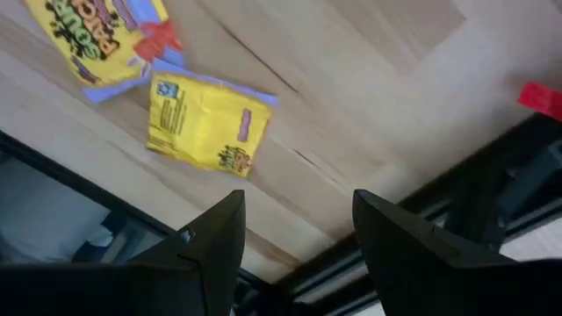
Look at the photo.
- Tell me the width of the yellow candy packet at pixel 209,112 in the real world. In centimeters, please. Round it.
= 8
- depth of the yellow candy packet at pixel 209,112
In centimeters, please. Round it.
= 19
